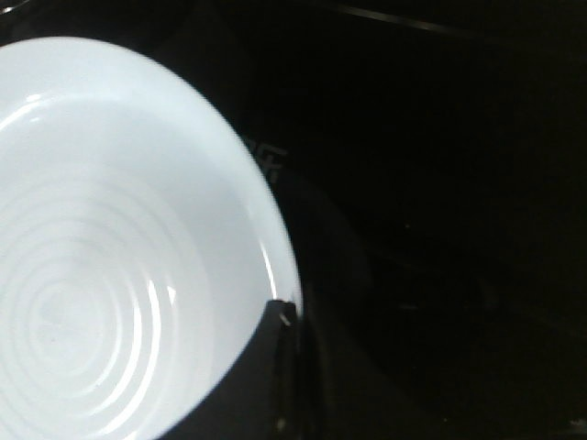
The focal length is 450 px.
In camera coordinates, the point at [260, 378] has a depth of 7.8 centimetres.
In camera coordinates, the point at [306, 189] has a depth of 18.2 centimetres.
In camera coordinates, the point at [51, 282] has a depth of 13.8 centimetres.
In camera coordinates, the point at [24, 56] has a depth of 13.3 centimetres.
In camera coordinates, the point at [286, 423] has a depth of 6.8 centimetres.
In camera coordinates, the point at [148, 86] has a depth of 12.9 centimetres.
